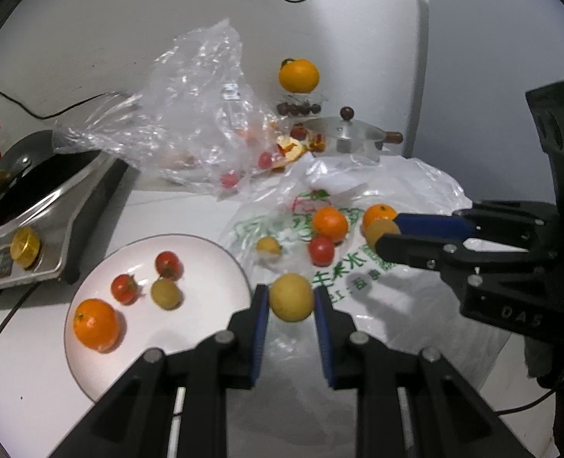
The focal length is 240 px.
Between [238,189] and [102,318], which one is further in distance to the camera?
[238,189]

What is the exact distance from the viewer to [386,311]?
189mm

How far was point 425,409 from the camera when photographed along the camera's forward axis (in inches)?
1.68

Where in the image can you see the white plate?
(97, 379)

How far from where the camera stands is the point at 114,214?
12.35 inches

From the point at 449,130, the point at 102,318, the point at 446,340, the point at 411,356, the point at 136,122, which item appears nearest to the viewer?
the point at 411,356

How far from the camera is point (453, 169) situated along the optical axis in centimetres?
51.2

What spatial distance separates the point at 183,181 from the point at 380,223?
0.31 metres

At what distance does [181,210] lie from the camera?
12.50 inches

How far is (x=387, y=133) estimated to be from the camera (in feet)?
1.48

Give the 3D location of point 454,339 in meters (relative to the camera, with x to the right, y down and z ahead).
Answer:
(0.156, 0.099, 0.155)

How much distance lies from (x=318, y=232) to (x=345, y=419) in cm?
18.0

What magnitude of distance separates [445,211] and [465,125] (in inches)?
15.34

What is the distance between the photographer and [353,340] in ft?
0.24

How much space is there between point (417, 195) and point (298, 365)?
23.8cm

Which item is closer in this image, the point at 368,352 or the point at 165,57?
the point at 368,352

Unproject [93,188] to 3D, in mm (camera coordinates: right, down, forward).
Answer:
(-236, -52, 224)

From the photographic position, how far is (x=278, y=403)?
0.425 feet
